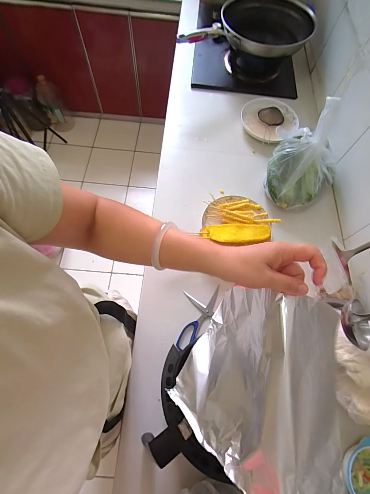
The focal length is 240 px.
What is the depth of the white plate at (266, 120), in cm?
87.8
